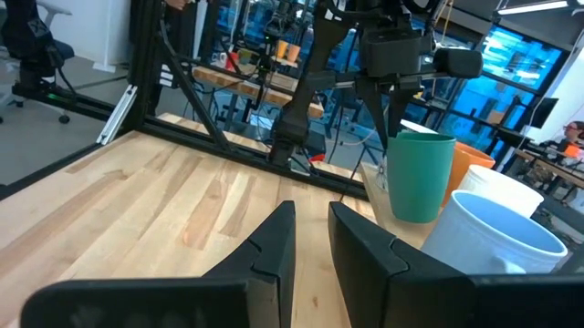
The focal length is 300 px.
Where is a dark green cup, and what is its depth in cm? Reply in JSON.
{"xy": [421, 151], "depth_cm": 32.4}
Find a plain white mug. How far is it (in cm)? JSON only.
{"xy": [489, 241], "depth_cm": 21.2}
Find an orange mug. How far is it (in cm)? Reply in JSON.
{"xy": [469, 156], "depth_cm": 44.4}
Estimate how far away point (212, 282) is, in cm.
3.5
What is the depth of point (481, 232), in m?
0.216
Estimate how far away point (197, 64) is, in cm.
170.1
